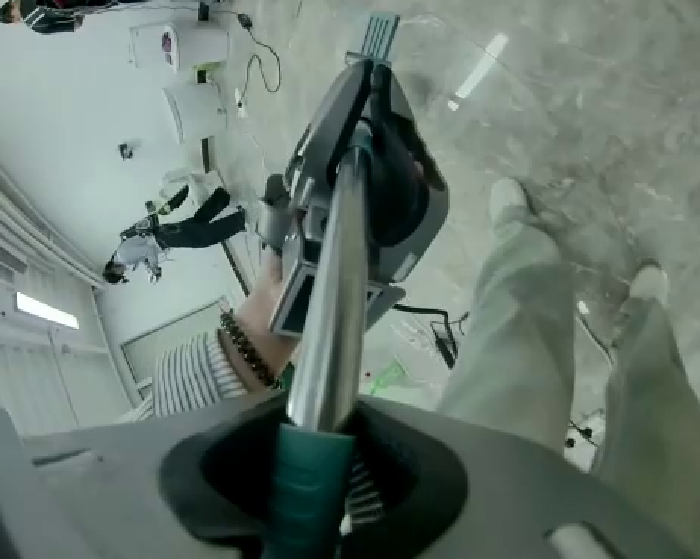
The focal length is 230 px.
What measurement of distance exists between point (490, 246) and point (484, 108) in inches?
14.28

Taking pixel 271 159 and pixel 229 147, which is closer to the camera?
pixel 271 159

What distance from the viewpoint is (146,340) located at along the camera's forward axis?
9.502 feet

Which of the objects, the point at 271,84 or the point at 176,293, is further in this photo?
the point at 176,293

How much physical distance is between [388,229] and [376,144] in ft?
0.179

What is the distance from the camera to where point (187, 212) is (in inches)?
113.45

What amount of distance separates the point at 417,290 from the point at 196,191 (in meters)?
2.956

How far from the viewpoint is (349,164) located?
0.389ft

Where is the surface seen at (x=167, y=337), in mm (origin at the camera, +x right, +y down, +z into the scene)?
(-3057, 996, 3084)

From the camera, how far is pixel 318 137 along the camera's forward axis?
121 mm

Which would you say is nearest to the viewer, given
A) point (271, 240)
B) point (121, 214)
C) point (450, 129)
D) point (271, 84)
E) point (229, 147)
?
point (271, 240)

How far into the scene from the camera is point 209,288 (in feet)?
11.530

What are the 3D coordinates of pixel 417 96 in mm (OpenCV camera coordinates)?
(209, -525, 556)

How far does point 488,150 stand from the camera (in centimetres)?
50.1

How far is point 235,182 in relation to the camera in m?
2.148

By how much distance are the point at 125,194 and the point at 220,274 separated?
78.71 inches

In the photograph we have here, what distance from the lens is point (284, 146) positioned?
1184 mm
